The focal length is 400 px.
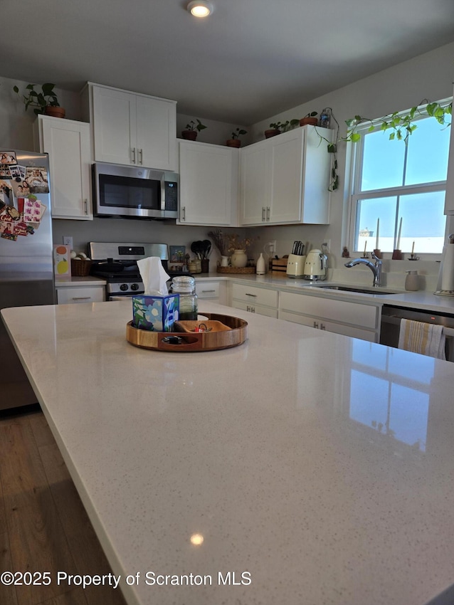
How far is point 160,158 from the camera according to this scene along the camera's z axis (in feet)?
11.9

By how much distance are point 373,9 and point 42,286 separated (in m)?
2.65

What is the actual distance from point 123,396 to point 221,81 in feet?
10.3

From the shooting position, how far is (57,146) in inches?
124

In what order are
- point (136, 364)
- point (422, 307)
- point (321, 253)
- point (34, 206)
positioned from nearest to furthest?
point (136, 364)
point (422, 307)
point (34, 206)
point (321, 253)

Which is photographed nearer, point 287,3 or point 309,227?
point 287,3

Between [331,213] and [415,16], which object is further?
[331,213]

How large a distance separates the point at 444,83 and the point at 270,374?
106 inches

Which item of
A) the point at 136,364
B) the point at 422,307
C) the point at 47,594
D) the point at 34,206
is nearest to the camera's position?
the point at 136,364

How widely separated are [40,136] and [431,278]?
3.12 meters

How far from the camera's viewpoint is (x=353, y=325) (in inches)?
100

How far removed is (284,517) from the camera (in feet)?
1.48

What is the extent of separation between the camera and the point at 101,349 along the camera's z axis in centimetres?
116

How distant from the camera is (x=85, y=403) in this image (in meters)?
0.77

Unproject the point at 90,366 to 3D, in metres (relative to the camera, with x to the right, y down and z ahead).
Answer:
(-0.34, 0.16, 1.00)

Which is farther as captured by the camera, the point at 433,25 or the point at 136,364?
the point at 433,25

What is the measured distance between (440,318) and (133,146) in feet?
9.12

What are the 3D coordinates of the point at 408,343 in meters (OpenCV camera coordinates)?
(0.98, 0.22, 2.15)

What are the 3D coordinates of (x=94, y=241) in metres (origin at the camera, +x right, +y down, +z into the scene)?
(-1.23, -0.57, 3.71)

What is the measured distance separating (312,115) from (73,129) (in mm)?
2014

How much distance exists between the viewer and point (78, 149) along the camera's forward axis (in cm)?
325

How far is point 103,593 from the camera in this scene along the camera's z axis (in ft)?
4.54

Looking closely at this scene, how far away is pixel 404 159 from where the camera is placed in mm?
2989
